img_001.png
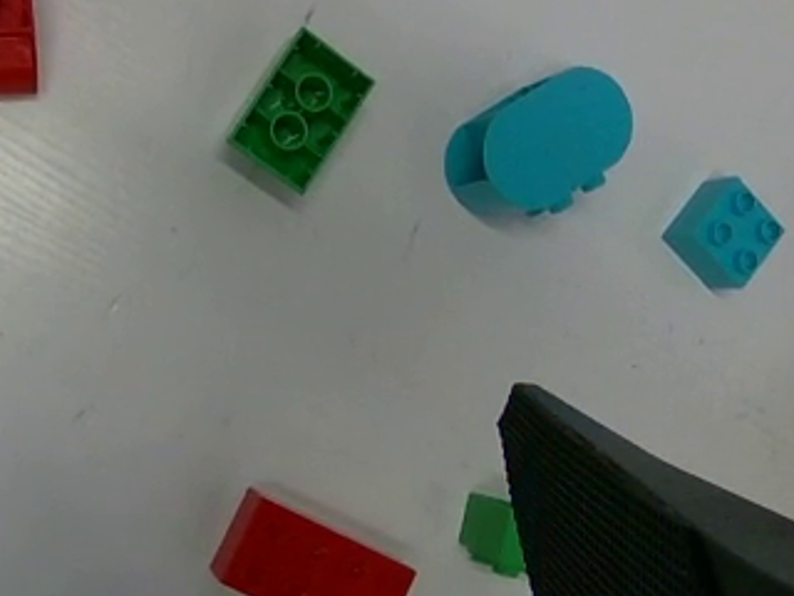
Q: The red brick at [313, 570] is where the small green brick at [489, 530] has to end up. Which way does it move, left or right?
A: left
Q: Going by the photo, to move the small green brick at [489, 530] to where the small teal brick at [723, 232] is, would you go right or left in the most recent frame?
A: right
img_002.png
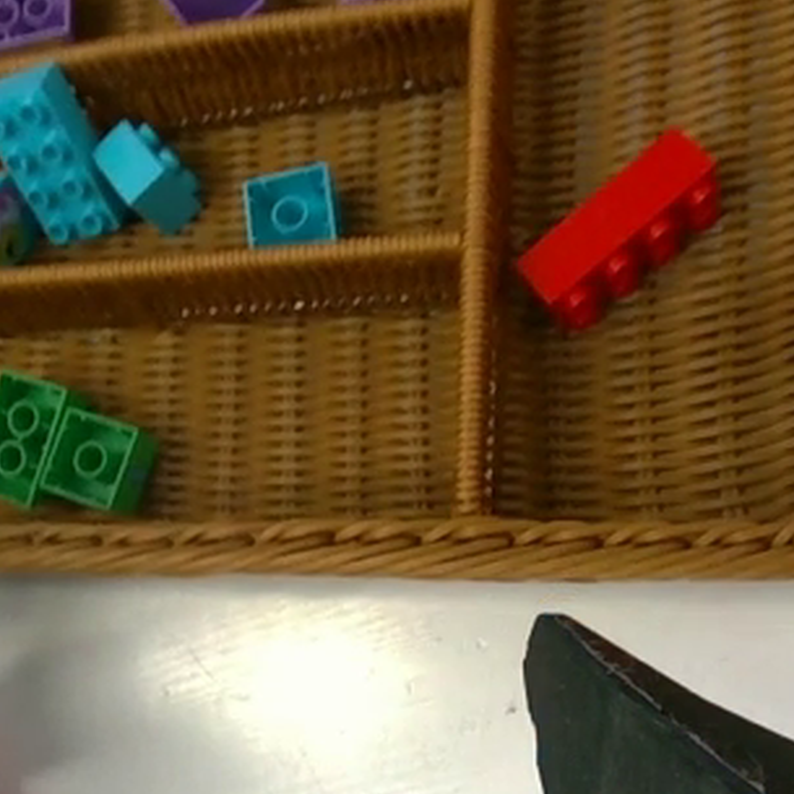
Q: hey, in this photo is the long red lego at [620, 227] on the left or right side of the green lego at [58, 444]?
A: right
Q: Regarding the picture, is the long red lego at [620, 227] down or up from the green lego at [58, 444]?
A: up
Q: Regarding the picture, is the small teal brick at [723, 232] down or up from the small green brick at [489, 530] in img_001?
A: up
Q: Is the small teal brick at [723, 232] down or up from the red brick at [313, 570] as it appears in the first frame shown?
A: up
